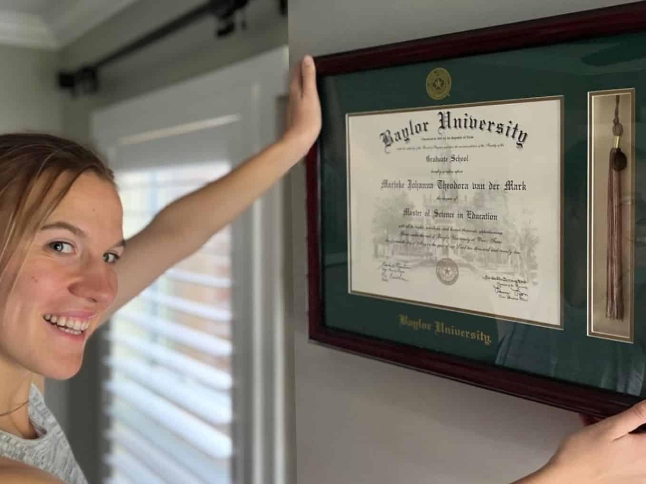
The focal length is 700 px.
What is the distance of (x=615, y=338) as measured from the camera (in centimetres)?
55

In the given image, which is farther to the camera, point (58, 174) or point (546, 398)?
point (58, 174)

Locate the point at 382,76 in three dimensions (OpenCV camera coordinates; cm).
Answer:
(6, -17, 71)

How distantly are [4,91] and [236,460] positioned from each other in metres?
1.65

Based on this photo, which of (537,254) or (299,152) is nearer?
(537,254)

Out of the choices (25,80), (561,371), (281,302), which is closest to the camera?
(561,371)

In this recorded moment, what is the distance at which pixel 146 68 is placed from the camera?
2.04 metres

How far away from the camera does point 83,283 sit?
773mm

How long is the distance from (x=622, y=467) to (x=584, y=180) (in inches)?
8.8

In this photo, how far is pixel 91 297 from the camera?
779 millimetres

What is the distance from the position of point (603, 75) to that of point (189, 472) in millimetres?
1596

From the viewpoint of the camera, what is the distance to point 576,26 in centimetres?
55

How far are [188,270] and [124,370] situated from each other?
20.7 inches

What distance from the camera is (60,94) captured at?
2616 millimetres

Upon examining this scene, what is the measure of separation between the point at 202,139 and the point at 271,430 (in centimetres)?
74

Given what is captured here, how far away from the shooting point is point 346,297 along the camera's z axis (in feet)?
2.55

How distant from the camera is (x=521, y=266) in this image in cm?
61

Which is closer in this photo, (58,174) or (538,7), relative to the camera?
(538,7)

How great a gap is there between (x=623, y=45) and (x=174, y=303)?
155cm

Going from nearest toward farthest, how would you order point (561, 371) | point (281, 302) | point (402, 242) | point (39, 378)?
point (561, 371) → point (402, 242) → point (39, 378) → point (281, 302)

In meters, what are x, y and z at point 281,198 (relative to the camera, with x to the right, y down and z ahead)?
(-0.09, -0.09, 1.50)

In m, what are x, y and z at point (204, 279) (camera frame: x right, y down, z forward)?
(-0.30, 0.10, 1.78)

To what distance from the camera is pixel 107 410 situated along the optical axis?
2.32m
